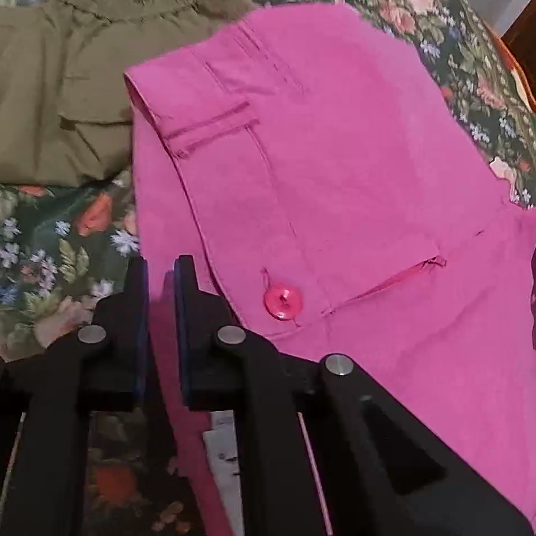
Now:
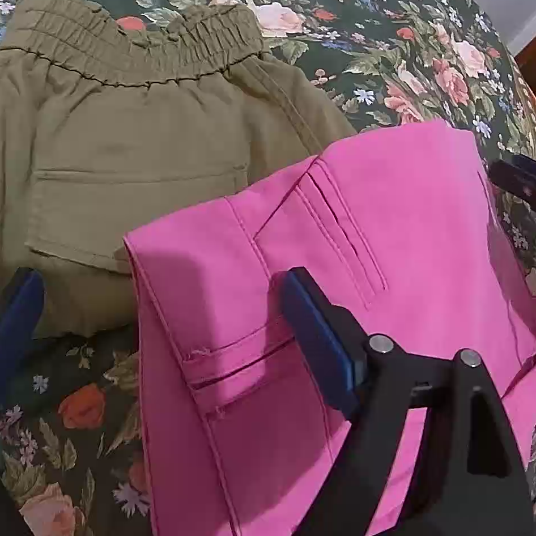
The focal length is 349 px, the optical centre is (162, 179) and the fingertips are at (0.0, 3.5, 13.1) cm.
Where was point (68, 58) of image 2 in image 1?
[86, 5]
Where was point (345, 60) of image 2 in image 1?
out of view
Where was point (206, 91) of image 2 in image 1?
[182, 19]
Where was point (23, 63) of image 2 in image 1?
[56, 7]
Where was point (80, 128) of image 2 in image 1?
[96, 47]
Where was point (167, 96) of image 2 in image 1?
[155, 24]
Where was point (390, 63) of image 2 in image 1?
out of view
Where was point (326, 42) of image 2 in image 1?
out of view
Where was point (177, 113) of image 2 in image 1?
[163, 34]
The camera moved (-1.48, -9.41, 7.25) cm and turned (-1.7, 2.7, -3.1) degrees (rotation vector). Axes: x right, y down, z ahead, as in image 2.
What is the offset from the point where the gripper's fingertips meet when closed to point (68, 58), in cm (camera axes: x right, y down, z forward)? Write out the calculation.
Same point in image 1: (86, 5)
Lens distortion: too large to triangulate
Depth by eye ≈ 19.9 cm
Right of the camera ≈ -5.7 cm
Down from the camera ≈ -7.4 cm
Offset = (right, down, depth) − fingertips = (-5.7, -7.4, 19.9) − (0.0, 3.5, 13.1) = (-5.7, -10.9, 6.8) cm
Between the fingers? no
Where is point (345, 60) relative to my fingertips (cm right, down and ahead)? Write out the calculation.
Same point in image 1: out of view, so can't triangulate
Depth by eye ≈ 21.1 cm
Right of the camera ≈ 12.9 cm
Down from the camera ≈ -8.4 cm
Offset = (right, down, depth) − fingertips = (12.9, -8.4, 21.1) − (0.0, 3.5, 13.1) = (12.9, -11.9, 8.0) cm
Between the fingers? no
